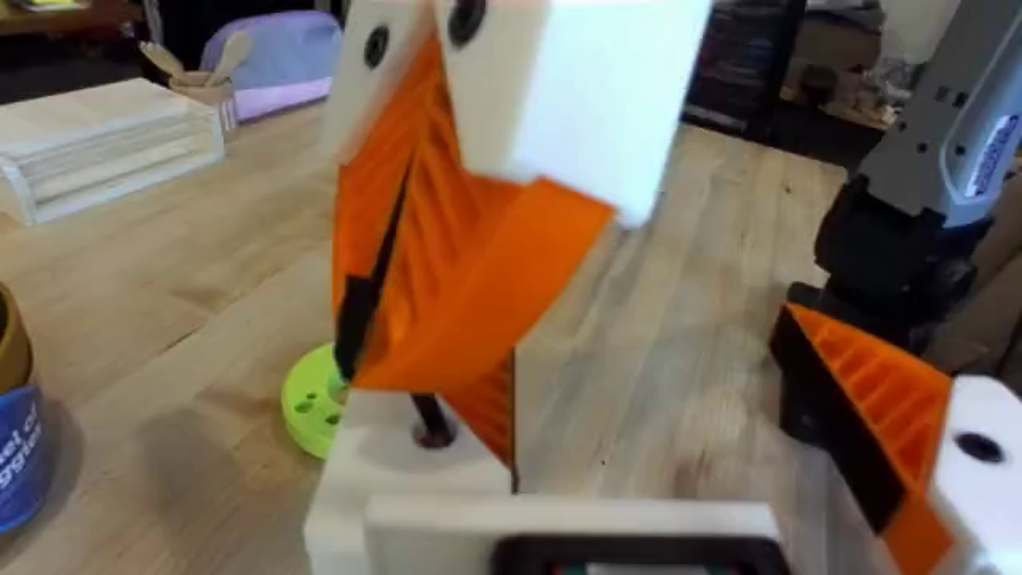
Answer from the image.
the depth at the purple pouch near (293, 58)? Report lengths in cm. 68.4
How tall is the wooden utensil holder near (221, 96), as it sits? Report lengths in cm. 5.9
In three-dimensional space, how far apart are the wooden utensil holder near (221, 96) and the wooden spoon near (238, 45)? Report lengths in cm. 5.6
